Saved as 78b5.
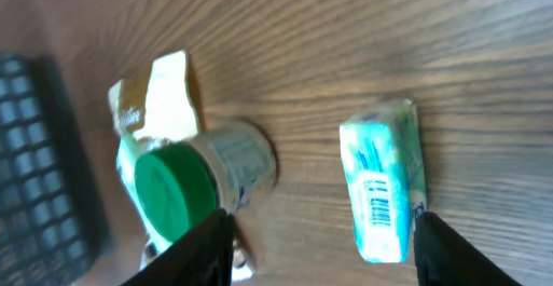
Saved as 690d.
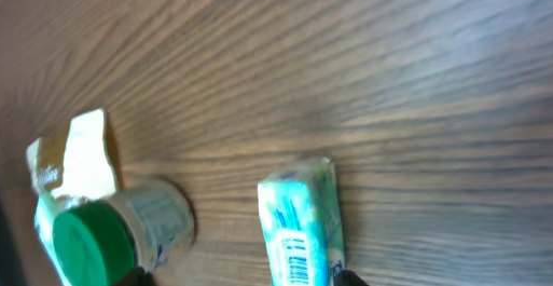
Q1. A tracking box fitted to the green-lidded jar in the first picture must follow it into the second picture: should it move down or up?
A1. down

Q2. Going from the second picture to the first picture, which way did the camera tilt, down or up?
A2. down

